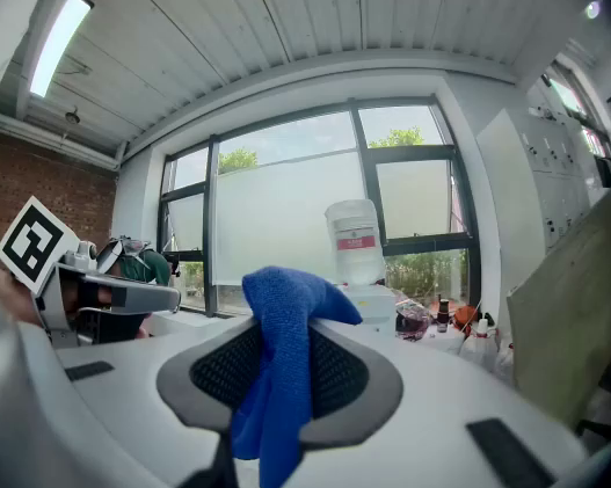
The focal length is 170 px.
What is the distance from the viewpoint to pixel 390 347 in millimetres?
72

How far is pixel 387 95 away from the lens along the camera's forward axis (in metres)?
1.424

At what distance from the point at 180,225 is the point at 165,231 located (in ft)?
0.931

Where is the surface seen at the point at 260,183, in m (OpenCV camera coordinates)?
(-0.467, -0.632, 1.722)

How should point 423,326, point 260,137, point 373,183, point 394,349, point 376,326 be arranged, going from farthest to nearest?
1. point 260,137
2. point 373,183
3. point 423,326
4. point 376,326
5. point 394,349

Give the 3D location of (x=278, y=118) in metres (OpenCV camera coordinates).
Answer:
(-0.273, -1.402, 1.674)

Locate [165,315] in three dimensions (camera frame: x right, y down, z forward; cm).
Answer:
(-152.5, 82.8, 152.0)

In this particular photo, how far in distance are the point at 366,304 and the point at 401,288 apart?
97.5 centimetres

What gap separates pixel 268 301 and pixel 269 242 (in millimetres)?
1621

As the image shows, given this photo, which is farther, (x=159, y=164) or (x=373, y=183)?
(x=159, y=164)

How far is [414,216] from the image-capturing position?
145.7cm

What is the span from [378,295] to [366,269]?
135mm

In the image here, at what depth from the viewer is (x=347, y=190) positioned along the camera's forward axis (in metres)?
1.554

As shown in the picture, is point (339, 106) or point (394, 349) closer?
point (394, 349)

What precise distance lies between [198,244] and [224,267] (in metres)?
0.475

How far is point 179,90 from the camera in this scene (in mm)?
1254

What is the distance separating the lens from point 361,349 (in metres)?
0.070

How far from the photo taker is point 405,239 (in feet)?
4.532

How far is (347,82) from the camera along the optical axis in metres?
1.279

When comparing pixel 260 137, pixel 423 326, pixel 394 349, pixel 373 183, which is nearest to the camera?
pixel 394 349

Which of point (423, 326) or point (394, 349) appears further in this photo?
point (423, 326)

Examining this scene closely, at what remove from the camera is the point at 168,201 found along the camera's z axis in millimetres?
1939

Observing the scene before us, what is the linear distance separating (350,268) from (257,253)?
108.0cm
